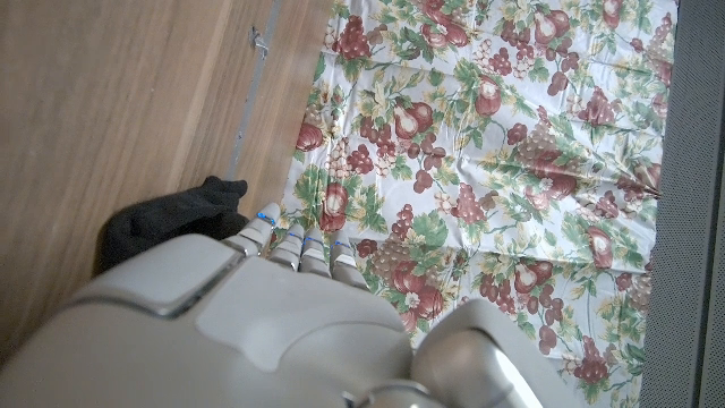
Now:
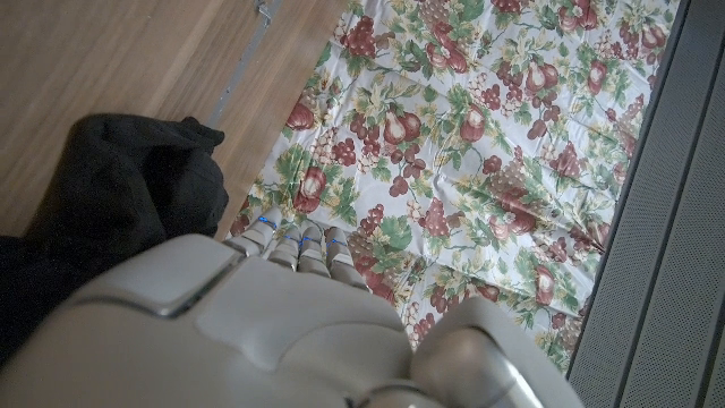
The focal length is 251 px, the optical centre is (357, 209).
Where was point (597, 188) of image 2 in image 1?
[638, 129]
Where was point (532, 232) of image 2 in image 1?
[575, 194]
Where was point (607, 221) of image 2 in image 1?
[657, 161]
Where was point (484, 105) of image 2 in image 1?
[494, 73]
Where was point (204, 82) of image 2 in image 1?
[217, 136]
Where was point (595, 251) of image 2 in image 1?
[649, 197]
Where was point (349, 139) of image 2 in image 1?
[362, 146]
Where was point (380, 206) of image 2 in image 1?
[407, 207]
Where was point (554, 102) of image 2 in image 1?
[570, 49]
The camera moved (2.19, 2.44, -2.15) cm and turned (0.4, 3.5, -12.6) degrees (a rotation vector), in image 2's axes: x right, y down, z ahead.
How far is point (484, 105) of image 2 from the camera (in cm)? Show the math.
Match in image 1: (494, 73)
Lens distortion: small, but non-square pixels can throw off triangulation
Depth ≈ 62.6 cm
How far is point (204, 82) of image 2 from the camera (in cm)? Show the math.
Match in image 1: (217, 136)
Lens distortion: small, but non-square pixels can throw off triangulation
Depth ≈ 22.1 cm
